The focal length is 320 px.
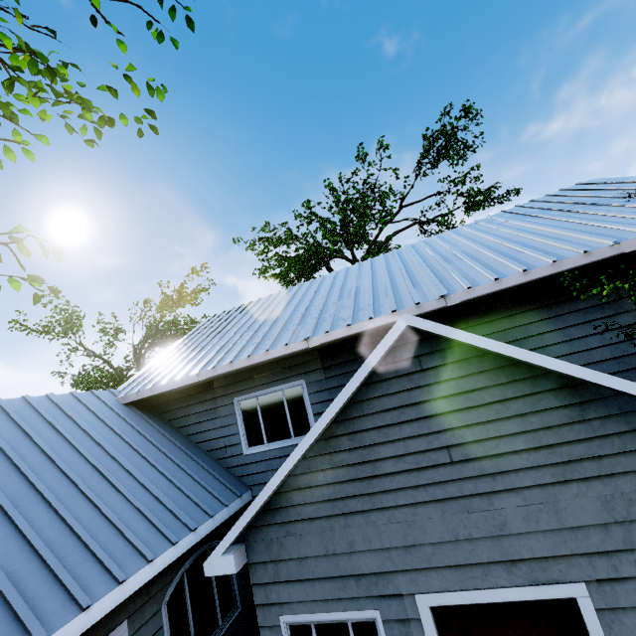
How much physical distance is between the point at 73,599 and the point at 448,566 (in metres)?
4.62

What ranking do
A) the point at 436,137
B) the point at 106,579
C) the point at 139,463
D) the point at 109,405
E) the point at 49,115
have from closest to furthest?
the point at 49,115, the point at 106,579, the point at 139,463, the point at 109,405, the point at 436,137

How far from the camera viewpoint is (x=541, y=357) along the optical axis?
340cm

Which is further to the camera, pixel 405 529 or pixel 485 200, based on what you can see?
pixel 485 200

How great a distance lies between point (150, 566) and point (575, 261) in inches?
342

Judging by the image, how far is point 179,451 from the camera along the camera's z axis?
25.4ft

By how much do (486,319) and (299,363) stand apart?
424 centimetres

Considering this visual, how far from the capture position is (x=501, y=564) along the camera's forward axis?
3506 millimetres

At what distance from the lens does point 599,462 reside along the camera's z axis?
11.1 feet

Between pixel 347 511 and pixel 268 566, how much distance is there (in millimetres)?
1380

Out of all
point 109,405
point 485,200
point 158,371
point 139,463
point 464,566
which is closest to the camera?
point 464,566

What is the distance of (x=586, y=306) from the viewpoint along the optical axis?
6.07m

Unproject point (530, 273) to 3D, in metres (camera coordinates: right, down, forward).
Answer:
(3.94, -0.82, 5.91)

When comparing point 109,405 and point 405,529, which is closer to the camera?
point 405,529

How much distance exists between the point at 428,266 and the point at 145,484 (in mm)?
8232

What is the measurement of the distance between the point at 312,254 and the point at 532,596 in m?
26.6

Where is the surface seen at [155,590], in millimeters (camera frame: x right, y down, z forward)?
(-2700, 4534, 5285)

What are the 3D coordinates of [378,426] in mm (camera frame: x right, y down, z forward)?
(776, 1405, 4105)

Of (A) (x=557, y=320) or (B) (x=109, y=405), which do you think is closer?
(A) (x=557, y=320)

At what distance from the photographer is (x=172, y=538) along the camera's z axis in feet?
17.7

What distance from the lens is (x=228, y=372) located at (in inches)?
300

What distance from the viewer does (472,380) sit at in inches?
152

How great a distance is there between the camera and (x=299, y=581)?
4148 mm
